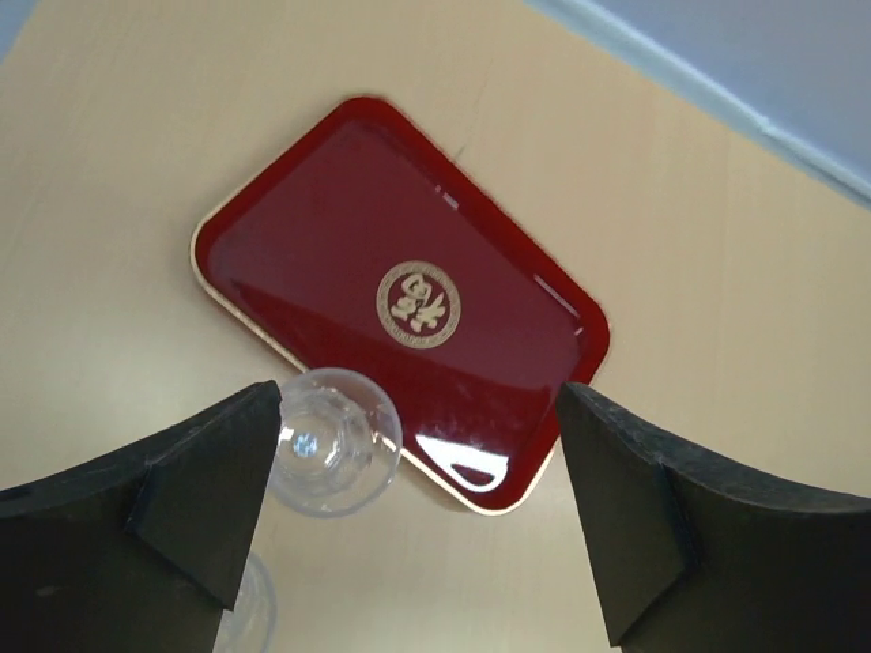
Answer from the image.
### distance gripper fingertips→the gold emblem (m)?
approx. 0.188 m

